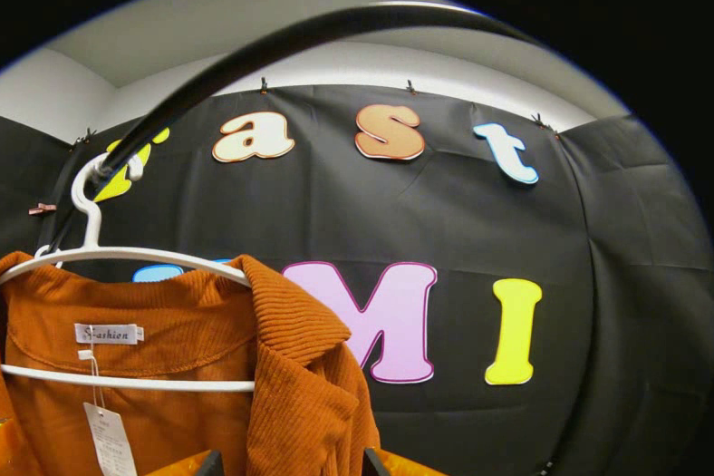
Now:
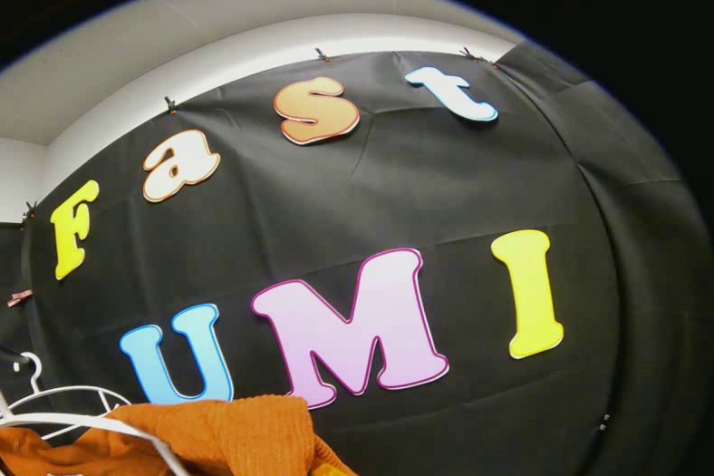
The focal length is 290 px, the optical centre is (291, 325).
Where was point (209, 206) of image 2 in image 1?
[270, 181]
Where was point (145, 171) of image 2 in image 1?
[220, 134]
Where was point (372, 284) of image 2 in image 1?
[390, 286]
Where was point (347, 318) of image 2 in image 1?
[362, 308]
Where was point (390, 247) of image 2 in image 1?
[414, 260]
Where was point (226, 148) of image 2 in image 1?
[302, 138]
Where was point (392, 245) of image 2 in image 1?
[416, 259]
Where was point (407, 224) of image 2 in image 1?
[432, 246]
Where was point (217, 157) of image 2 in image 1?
[292, 142]
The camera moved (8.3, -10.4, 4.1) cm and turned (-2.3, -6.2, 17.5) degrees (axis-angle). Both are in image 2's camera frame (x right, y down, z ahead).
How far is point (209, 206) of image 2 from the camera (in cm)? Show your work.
Same point in image 1: (270, 181)
Lens distortion: too large to triangulate
Estimated depth ≈ 61.7 cm
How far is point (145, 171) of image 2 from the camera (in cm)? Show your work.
Same point in image 1: (220, 134)
Lens distortion: too large to triangulate
Estimated depth ≈ 65.0 cm
